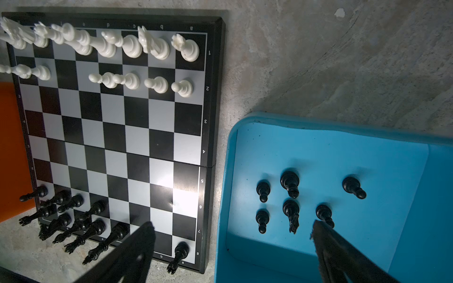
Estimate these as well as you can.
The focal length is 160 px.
Name the object, the black pawn at <351, 184> or the blue tray at <397, 225>, that is closer to the gripper's fingertips. Answer: The black pawn.
Along the horizontal axis, is the white pawn at <158, 84> right of the end effector? Yes or no? Answer: No.
Would the gripper's fingertips stop short of the white pawn at <158, 84> on a forward move of 25 centimetres? Yes or no? Answer: No.
If the white pawn at <158, 84> were slid to the blue tray at <397, 225>, which way would it move in the image, down or up? Answer: Down.
